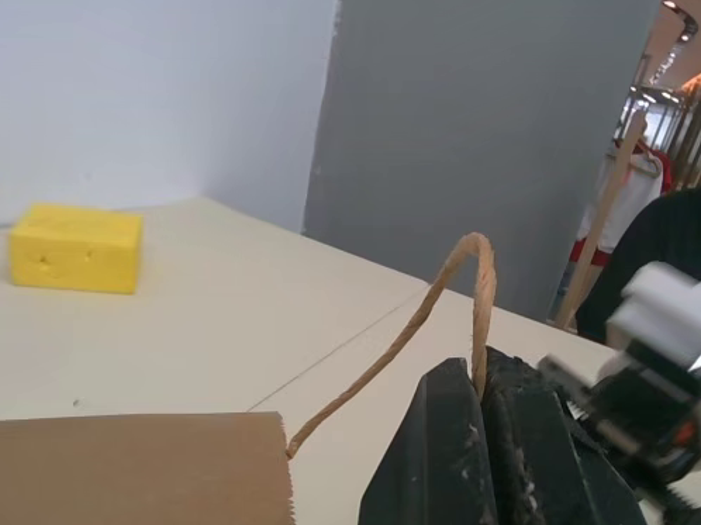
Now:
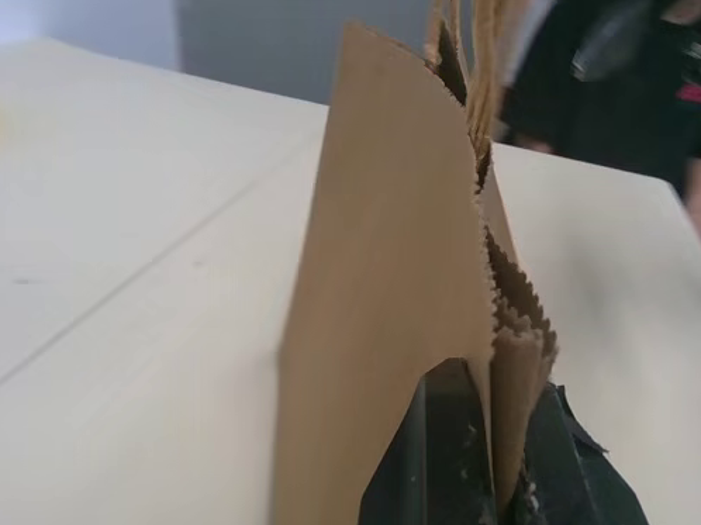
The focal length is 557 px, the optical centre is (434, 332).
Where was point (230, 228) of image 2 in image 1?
[296, 393]
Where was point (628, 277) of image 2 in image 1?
hidden
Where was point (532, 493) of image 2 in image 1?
on the gripper
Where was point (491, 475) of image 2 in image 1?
on the gripper
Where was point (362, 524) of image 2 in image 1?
on the gripper
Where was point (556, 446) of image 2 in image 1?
on the gripper
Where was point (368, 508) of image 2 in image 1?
on the gripper
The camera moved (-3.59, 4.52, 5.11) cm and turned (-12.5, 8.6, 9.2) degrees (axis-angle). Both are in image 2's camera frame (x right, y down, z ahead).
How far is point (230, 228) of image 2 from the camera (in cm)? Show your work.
In image 1: (296, 393)
Lens distortion: small
Corrected for the turn = (296, 393) rotated by (12.5, -8.6, -9.2) degrees = (206, 301)
Parallax in y = 301 - 228 = 73 px
Pixels from centre = 301 - 332 = -31 px
Depth = (focal length * move down - pixels from centre * move ahead) / parallax = (557 * 4.52 - (-31) * 5.11) / 73 = (2517.64 - (-158.41)) / 73 = 2676.05 / 73 = 36.7 cm
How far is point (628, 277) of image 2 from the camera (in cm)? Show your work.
In image 1: hidden, so can't triangulate
Depth by eye: about 42.4 cm
